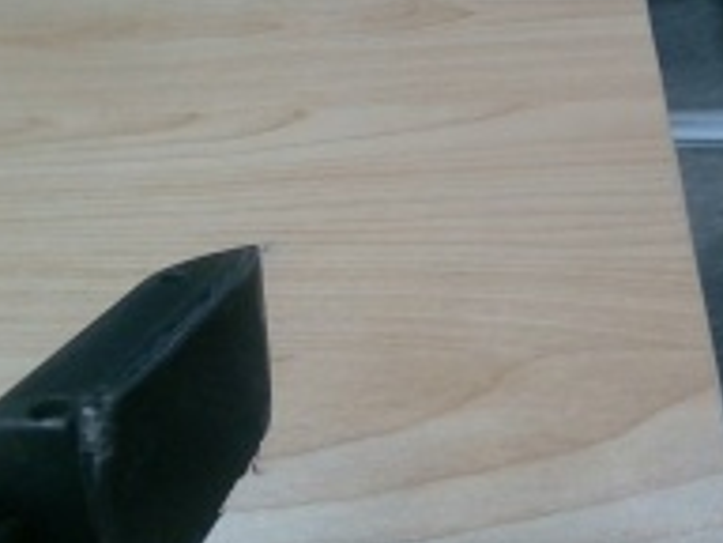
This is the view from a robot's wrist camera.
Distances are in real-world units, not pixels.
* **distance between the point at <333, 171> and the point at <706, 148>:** 100.5 centimetres
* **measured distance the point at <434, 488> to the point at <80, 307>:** 9.6 centimetres
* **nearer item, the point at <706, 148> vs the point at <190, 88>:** the point at <190, 88>
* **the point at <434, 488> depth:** 14.5 centimetres
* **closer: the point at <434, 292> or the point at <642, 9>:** the point at <434, 292>
